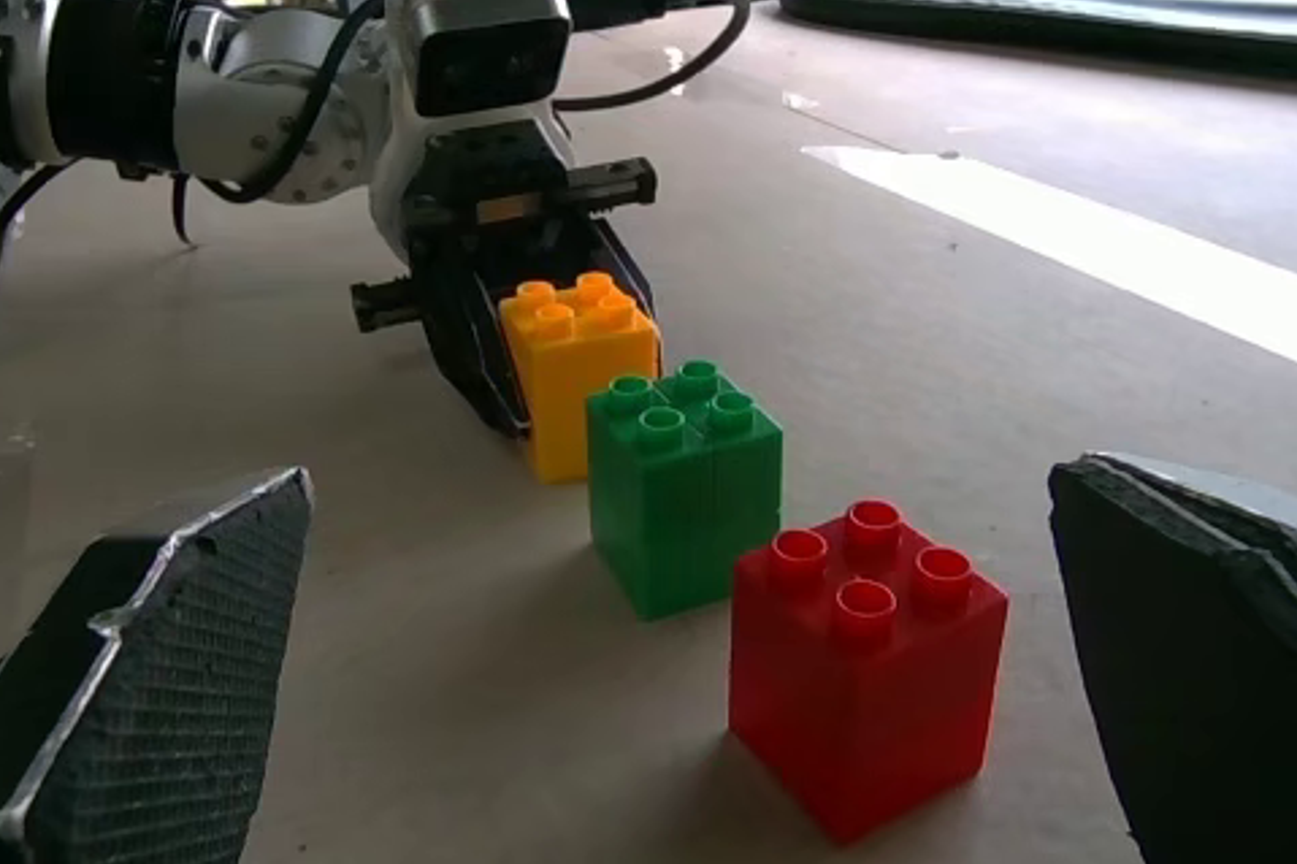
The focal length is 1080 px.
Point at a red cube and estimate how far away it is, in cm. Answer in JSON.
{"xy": [865, 627], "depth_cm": 15.3}
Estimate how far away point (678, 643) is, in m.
0.210
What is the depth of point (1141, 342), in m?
0.302
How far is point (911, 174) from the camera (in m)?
0.448
